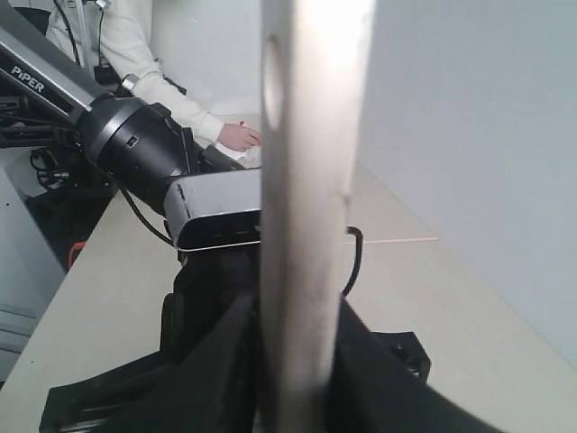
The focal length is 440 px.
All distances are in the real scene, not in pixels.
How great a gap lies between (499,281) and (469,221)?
0.121 meters

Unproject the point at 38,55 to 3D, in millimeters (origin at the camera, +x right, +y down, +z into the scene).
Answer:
(-144, -83, 260)

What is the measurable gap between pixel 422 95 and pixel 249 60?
0.997 metres

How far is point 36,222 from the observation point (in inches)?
47.12

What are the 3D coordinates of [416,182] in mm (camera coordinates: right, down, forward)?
(282, -36, 976)

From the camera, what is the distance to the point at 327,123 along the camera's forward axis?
6.3 cm

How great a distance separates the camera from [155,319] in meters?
0.645

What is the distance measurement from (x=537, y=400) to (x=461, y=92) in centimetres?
49.8

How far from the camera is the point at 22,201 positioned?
1191 millimetres

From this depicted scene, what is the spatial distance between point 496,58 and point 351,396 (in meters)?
0.729

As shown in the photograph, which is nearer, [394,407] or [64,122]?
[394,407]

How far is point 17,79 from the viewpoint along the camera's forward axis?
10.21 inches

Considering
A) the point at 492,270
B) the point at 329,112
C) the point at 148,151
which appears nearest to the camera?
the point at 329,112

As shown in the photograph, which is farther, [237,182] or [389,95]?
[389,95]

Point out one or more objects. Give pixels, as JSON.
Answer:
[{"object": "white sleeve", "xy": [171, 98]}]

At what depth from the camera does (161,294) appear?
0.704 metres

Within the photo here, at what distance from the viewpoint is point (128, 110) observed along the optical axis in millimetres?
255

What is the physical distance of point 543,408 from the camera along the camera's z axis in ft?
1.649
